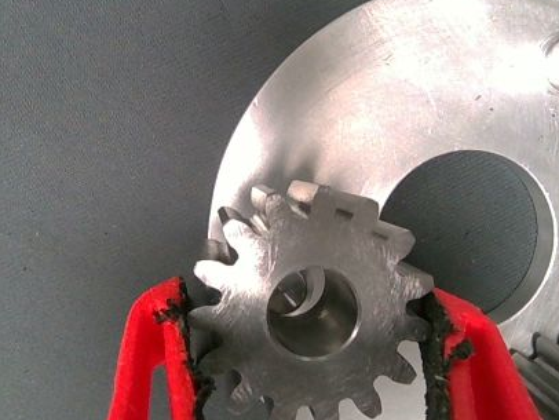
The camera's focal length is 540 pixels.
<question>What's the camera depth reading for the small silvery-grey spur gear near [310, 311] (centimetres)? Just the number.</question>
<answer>10.1</answer>
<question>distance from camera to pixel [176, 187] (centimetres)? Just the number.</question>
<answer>13.7</answer>
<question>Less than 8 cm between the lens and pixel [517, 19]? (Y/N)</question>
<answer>N.</answer>
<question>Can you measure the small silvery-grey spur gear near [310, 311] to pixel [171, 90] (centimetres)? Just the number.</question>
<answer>6.7</answer>
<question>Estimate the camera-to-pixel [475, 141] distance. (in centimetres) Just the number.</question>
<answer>13.9</answer>
